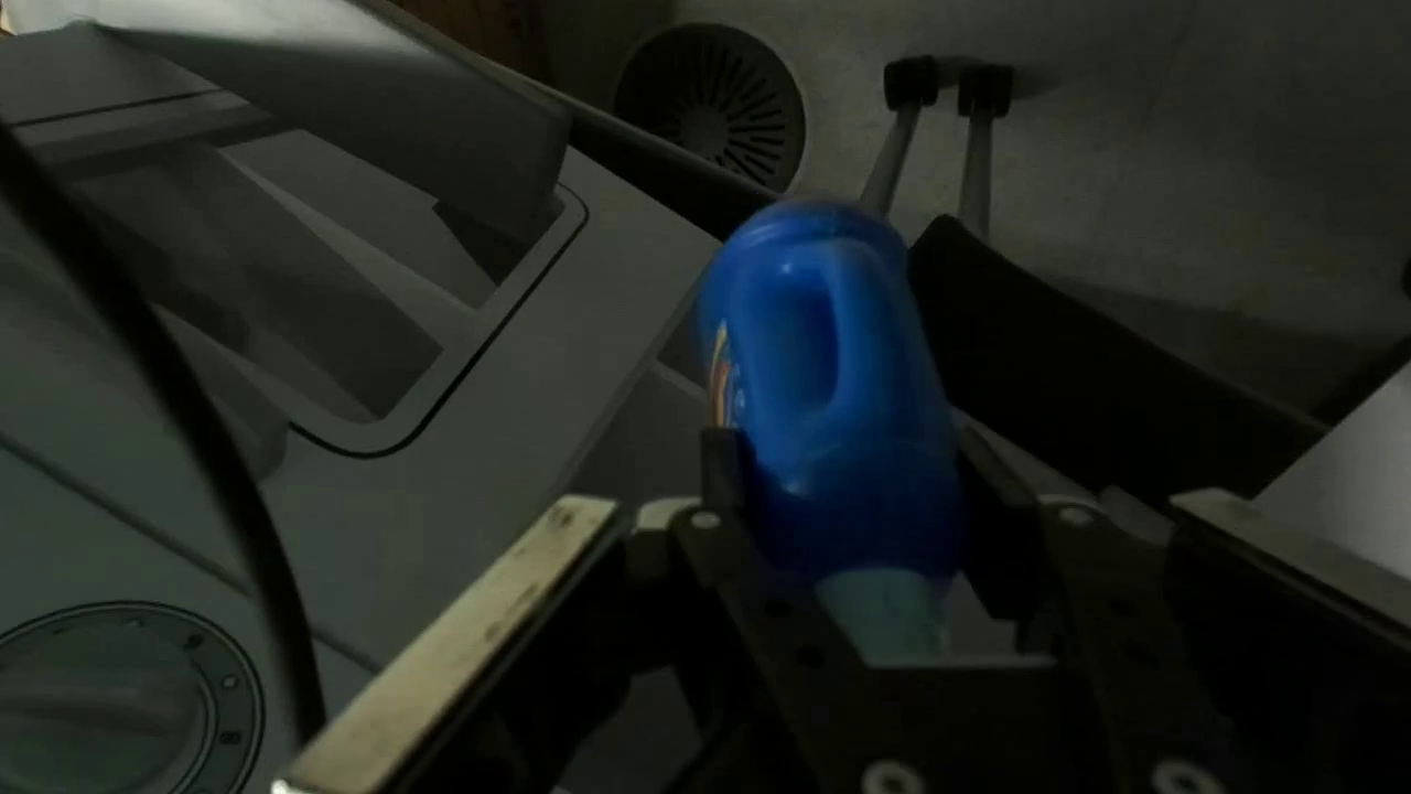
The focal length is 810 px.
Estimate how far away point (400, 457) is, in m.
0.245
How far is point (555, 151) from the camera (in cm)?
28.4
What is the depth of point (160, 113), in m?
0.299
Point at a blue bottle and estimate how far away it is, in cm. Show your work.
Pixel: (825, 382)
Opposite edges: (738, 428), (937, 374)
Size in pixels = √((937 − 738)² + (428 − 374)²) = 206 px
Physical size ≈ 3.9 cm
Depth = focal length × physical size / size in pixels = 810 × 3.9 / 206 = 15.3 cm
